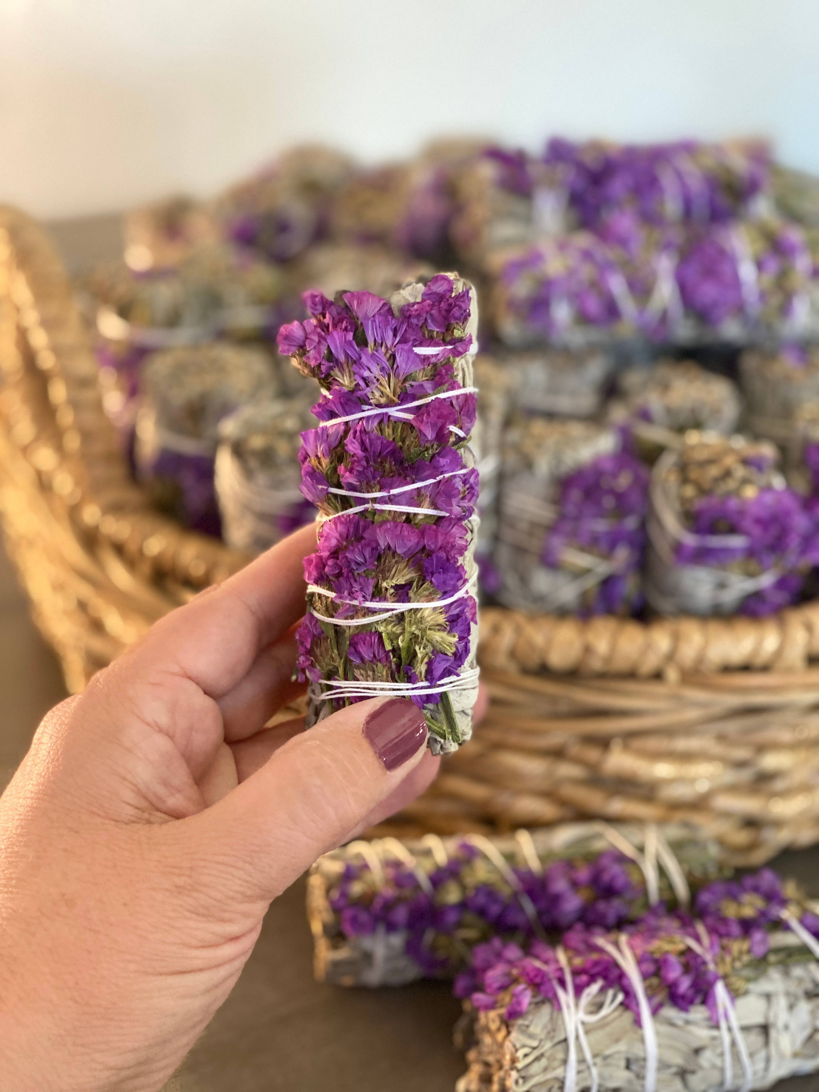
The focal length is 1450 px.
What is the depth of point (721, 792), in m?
0.476
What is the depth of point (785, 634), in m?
0.447
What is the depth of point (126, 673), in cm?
35.1
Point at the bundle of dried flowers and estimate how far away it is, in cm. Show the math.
Position in the image: (393, 500)
Endpoints: (390, 297), (432, 749)
Apparent size = √((432 − 390)² + (749 − 297)²) = 454 px
Actual size ≈ 10.2 cm
Distance = focal length × actual size / apparent size = 1450 × 10.2 / 454 = 32.6 cm
